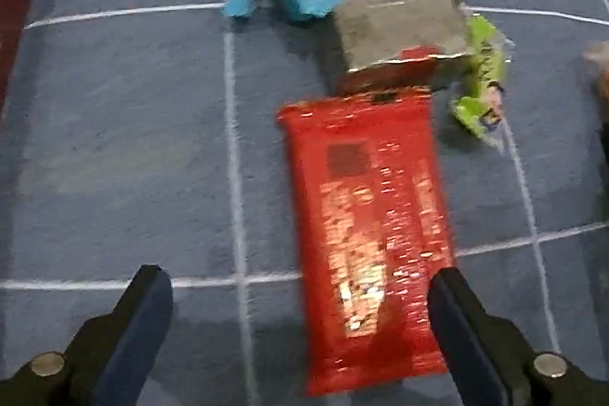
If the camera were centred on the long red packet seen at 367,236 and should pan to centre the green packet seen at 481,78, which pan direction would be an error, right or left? left
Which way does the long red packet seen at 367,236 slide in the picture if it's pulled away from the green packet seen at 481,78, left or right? left
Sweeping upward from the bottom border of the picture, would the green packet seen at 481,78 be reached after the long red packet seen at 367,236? yes
